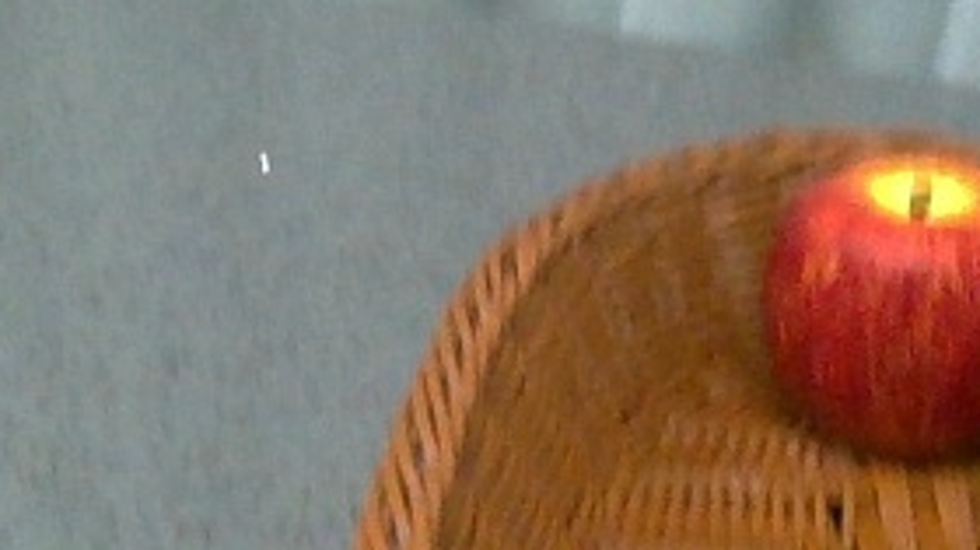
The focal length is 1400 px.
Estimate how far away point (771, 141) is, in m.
0.393
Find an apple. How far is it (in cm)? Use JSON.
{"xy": [911, 271], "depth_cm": 31.9}
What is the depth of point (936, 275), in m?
0.319
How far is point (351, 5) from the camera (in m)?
0.669
